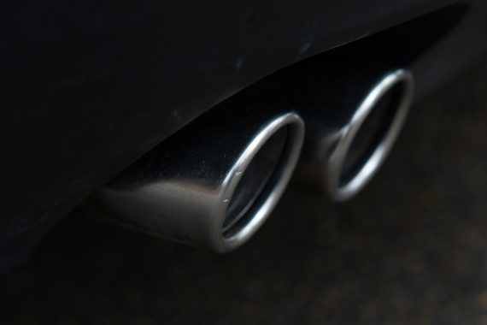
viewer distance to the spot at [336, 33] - 706 mm
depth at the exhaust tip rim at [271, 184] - 768 mm
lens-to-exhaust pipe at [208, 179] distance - 683 mm
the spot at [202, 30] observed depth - 631 mm
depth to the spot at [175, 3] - 612 mm
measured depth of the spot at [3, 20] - 565 mm
